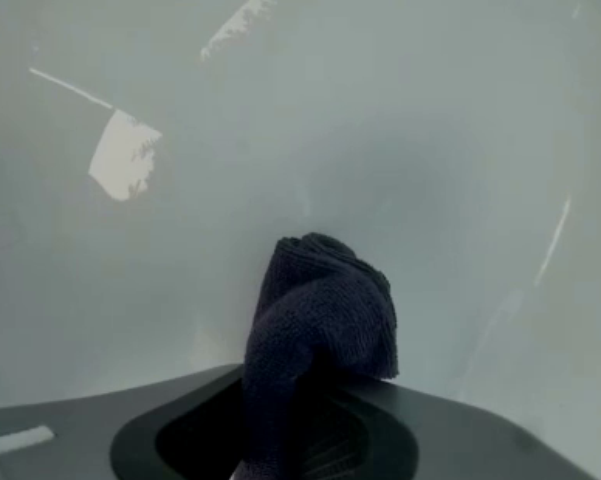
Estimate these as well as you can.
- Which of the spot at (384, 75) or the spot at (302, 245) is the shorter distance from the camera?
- The closer one is the spot at (302, 245).
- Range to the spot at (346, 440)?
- The spot at (346, 440) sits about 6.2 cm away.
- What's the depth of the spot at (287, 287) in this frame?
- Around 9.9 cm.
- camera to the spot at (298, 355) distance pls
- 8.1 cm or so.
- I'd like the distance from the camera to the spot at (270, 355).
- Close to 8.1 cm.
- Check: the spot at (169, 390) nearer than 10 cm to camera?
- Yes.
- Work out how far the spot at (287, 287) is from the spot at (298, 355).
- About 2.9 cm apart.
